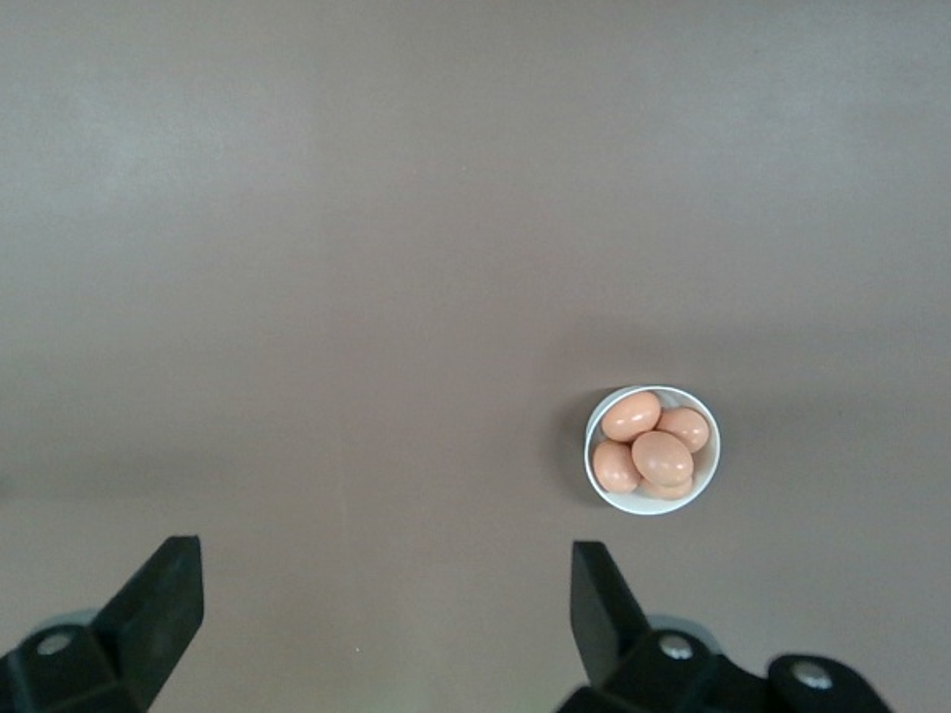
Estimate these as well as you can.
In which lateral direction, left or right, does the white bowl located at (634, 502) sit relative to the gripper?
Right
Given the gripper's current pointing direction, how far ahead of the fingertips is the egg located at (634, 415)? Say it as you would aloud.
Thirty-seven centimetres
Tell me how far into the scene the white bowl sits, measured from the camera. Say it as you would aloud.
Fifty-five centimetres
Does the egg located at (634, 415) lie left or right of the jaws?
Right
